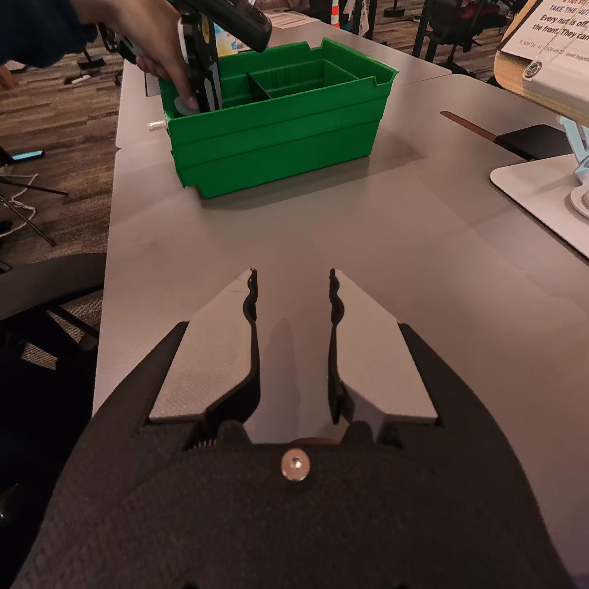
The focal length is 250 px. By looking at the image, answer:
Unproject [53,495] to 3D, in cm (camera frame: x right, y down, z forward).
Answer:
(-4.7, 3.9, 4.9)

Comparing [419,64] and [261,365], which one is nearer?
[261,365]

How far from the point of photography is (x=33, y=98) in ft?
10.012

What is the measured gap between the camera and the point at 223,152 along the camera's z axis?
1.002 feet

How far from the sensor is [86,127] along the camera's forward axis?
244.4 centimetres

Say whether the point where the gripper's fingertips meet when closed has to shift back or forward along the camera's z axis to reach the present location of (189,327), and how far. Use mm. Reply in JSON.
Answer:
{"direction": "back", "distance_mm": 63}

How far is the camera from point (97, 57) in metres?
3.724

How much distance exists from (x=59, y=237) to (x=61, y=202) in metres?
0.414

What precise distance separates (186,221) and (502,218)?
1.273 feet

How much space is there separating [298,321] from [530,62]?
33.7 cm

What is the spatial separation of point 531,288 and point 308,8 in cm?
215.7

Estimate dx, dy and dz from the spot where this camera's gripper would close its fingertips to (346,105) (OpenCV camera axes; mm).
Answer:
(66, -222, 156)

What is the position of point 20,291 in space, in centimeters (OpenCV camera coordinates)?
(-39.5, -0.5, 35.5)

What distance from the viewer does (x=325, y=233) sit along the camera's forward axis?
0.295 metres

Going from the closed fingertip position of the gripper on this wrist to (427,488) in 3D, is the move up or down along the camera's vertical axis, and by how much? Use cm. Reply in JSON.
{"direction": "down", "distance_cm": 5.1}

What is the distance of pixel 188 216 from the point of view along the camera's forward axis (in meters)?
0.330

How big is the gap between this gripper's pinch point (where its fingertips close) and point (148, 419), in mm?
108

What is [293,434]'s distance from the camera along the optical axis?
178 millimetres

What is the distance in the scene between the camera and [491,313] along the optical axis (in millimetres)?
223

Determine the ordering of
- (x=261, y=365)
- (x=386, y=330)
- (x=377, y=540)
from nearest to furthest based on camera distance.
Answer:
(x=377, y=540)
(x=386, y=330)
(x=261, y=365)

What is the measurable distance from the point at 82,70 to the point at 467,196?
563.2cm

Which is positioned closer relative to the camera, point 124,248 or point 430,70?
point 124,248

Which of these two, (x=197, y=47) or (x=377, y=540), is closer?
(x=377, y=540)

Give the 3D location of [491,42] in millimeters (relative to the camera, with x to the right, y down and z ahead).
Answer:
(2451, -3133, 3069)

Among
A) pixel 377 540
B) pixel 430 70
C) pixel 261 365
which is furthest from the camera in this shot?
pixel 430 70

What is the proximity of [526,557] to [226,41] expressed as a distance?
79.2 cm

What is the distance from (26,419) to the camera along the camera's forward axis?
0.228 m
